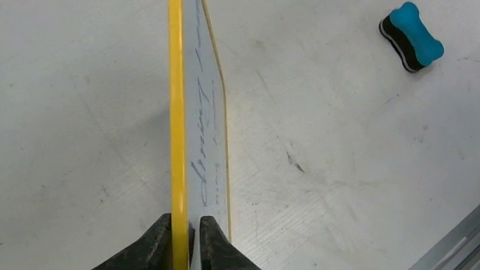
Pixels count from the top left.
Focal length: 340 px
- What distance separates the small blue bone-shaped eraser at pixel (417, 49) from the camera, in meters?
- Depth: 0.364 meters.
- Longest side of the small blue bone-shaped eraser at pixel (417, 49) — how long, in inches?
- close to 2.8 inches
